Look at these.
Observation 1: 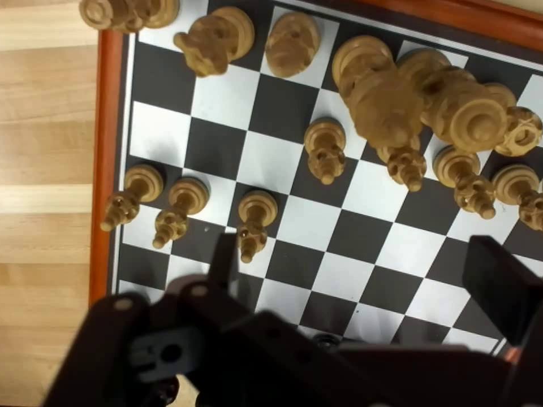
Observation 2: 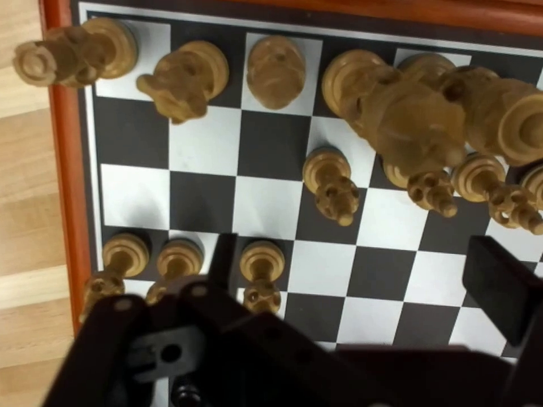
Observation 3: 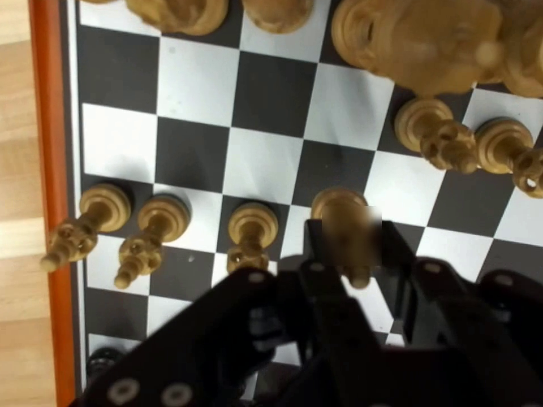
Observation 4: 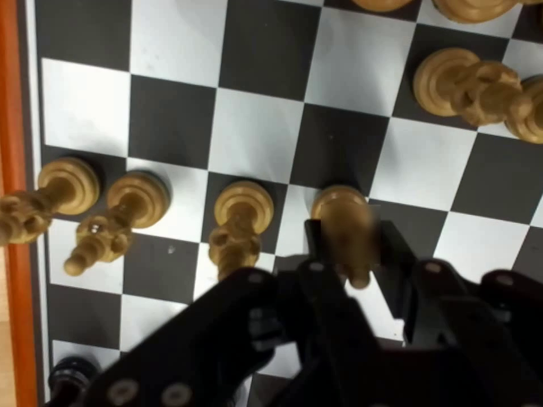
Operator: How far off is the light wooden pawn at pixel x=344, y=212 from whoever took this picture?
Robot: approximately 18 centimeters
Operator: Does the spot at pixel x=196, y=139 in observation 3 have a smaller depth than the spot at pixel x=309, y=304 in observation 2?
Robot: yes
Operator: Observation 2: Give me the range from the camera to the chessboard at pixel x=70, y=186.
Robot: approximately 26 centimeters
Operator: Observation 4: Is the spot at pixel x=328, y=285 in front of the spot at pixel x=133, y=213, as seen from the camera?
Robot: yes
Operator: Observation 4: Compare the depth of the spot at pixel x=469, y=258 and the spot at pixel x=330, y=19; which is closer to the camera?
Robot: the spot at pixel x=330, y=19
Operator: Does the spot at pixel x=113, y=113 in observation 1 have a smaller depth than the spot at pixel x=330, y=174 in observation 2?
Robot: no
